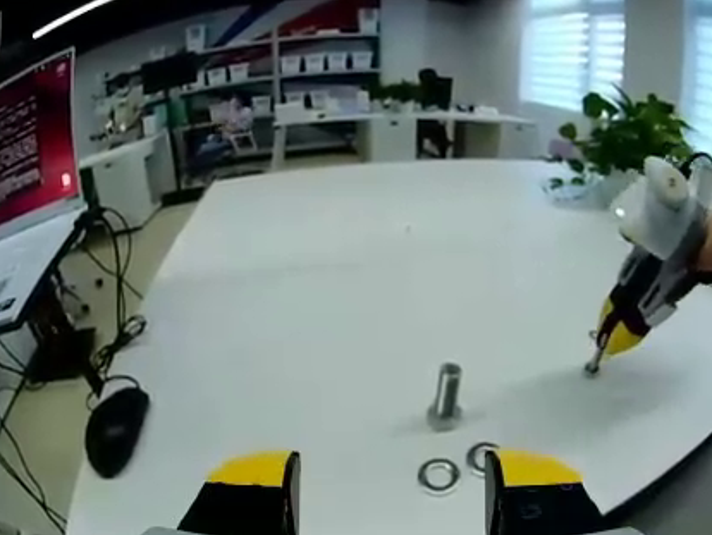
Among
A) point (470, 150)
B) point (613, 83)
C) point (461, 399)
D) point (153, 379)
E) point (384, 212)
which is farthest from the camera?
point (470, 150)

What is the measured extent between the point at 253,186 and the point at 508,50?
14.849 feet

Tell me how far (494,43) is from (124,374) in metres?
5.560

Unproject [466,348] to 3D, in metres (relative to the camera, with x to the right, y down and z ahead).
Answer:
(0.131, 0.095, 0.409)

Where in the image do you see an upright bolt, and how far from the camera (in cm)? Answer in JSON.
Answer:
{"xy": [446, 394], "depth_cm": 30.1}

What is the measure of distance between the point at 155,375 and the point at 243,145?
4455 millimetres

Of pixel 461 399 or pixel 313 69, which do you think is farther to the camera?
pixel 313 69

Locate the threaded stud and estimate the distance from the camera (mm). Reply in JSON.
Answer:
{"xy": [595, 362], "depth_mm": 339}

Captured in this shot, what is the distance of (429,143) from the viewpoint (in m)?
4.195

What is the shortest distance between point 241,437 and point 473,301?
1.142 feet

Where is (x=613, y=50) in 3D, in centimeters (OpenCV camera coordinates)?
(221.0, -200.0, 220.4)

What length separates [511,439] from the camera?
290 millimetres

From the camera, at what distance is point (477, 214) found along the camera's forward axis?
30.95 inches

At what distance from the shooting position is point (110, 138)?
12.814 feet

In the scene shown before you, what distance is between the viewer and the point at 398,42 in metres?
4.905

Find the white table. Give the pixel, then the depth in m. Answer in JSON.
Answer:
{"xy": [327, 269], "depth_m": 0.594}

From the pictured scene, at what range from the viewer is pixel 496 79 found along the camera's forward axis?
4.359 m

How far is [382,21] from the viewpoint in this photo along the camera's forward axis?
15.512ft

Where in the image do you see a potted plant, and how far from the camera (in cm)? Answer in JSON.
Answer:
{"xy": [621, 135], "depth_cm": 73.9}

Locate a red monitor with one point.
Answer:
(6, 145)

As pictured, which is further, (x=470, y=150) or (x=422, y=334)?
(x=470, y=150)

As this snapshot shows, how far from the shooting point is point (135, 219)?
3.135m
